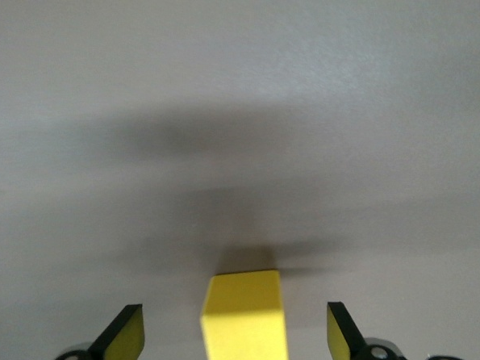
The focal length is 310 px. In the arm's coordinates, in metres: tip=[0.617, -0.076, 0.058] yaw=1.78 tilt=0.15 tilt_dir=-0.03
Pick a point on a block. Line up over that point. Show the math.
Block: pixel (244, 334)
Where the gripper would land: (242, 256)
Error right in the picture ~ 0.004 m
Error up in the picture ~ -0.026 m
Picture right, in the arm's axes = (cos(yaw), sin(yaw)) = (cos(1.78), sin(1.78)) = (-0.208, 0.978)
Picture up, in the arm's axes = (-sin(yaw), cos(yaw)) = (-0.978, -0.208)
Move = error right * picture right + error up * picture up = 0.004 * (-0.208, 0.978) + (-0.026) * (-0.978, -0.208) = (0.025, 0.009) m
New position = tip + move = (0.617, -0.076) + (0.025, 0.009) = (0.642, -0.067) m
Length of the move = sqrt(0.025**2 + 0.009**2) = 0.027 m
Lined up to begin with (within 0.02 m)? 0.027 >= 0.02, so no
